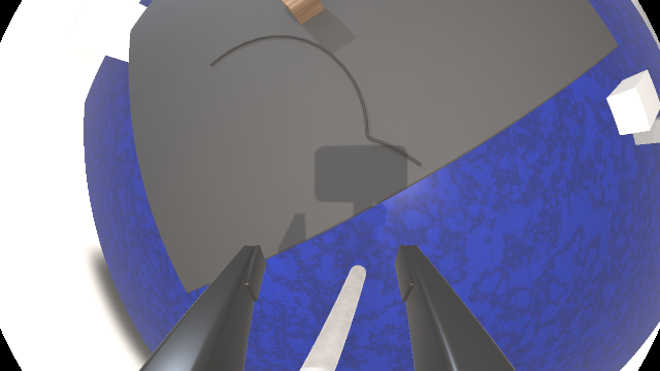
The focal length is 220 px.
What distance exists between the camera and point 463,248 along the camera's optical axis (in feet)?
3.288

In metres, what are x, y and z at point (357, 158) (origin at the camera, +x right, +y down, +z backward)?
(0.028, -0.028, -0.230)

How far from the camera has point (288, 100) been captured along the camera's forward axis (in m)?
0.247

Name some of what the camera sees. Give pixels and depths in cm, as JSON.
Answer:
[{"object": "block", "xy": [303, 8], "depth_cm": 21.0}]

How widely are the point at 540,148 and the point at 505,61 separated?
117.9 centimetres

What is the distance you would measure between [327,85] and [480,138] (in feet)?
0.578

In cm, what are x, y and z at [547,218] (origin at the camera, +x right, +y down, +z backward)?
(124.7, 19.3, -84.4)

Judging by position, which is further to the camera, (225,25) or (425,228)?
(425,228)

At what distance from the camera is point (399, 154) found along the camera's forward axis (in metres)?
0.218

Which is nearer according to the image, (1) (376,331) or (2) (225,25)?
(2) (225,25)

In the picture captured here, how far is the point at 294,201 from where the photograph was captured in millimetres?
251

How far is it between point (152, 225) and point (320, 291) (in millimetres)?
1754

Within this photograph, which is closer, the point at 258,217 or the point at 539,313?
the point at 258,217

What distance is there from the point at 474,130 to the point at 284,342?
173.2cm

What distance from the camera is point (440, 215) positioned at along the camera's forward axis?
1031mm

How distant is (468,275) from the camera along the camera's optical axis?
995 millimetres

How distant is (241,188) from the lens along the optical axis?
27.1 cm

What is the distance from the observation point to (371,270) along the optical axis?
3.743 ft
